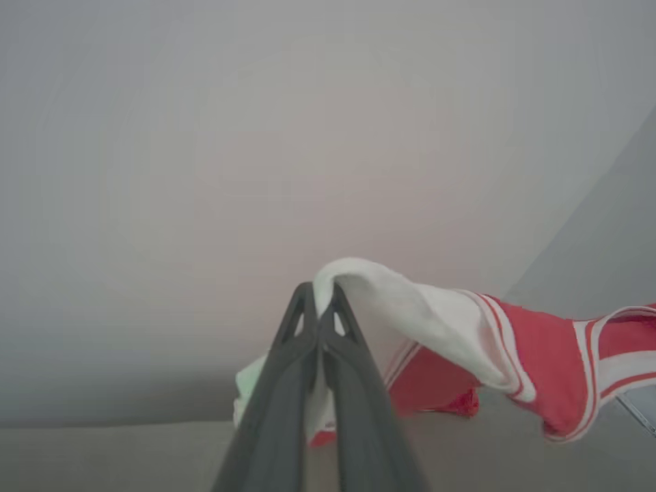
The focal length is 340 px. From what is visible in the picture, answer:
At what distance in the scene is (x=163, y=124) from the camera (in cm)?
30.2

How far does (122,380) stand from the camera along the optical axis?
46.4 cm

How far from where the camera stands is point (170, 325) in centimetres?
43.1

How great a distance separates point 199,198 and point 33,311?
244mm

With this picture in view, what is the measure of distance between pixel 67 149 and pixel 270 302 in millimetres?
275

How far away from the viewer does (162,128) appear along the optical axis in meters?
0.303

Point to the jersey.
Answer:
(543, 355)

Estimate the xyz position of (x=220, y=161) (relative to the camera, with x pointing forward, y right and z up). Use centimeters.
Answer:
(33.3, -10.8, 8.5)

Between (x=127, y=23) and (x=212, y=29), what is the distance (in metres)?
0.066

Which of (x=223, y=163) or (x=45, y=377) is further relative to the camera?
(x=45, y=377)

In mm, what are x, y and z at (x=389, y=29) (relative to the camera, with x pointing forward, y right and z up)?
(313, 59, 208)

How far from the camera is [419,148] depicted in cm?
38.7

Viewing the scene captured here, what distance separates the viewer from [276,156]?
345mm

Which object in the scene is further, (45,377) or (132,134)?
(45,377)

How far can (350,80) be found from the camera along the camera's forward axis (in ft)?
1.078

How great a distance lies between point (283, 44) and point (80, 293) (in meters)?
0.350

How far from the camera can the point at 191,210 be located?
1.162 ft
